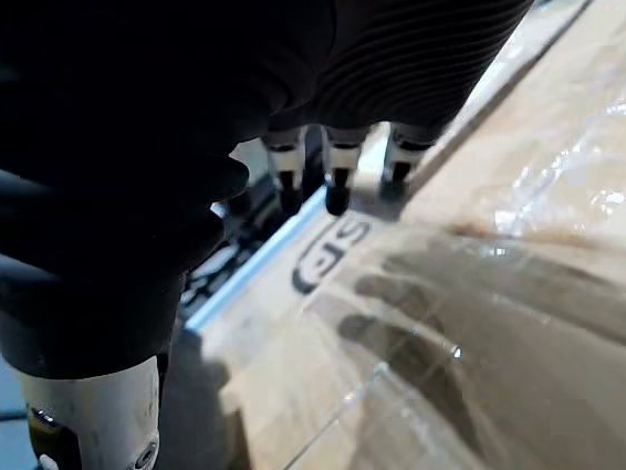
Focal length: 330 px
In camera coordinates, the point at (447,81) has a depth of 7 centimetres.
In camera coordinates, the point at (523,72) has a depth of 24 centimetres.
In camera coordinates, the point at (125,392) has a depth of 6 centimetres.
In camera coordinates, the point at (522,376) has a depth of 9 centimetres.
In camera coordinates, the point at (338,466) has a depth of 11 centimetres.
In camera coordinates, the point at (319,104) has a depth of 8 centimetres.
